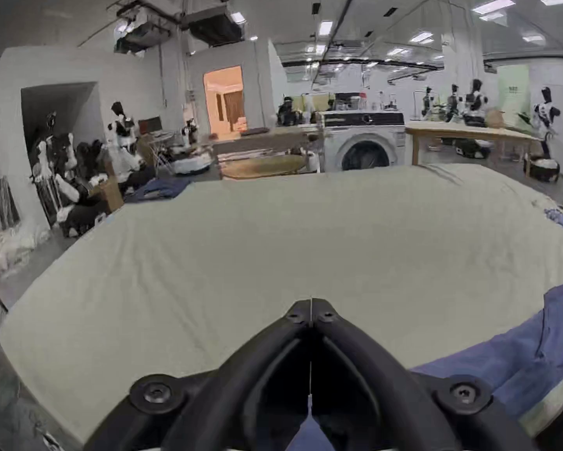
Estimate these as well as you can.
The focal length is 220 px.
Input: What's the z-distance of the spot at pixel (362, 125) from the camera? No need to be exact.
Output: about 1.3 metres
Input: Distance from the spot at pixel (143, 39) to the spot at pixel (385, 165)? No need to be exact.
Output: about 5.9 metres
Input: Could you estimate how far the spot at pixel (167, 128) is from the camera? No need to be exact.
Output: about 5.2 metres
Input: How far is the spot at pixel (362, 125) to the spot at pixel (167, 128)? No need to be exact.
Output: about 5.7 metres
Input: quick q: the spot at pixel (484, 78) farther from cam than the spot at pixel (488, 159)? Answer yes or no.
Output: yes
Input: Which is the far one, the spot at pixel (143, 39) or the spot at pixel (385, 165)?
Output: the spot at pixel (143, 39)
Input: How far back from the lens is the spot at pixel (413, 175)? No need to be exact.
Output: about 0.8 metres
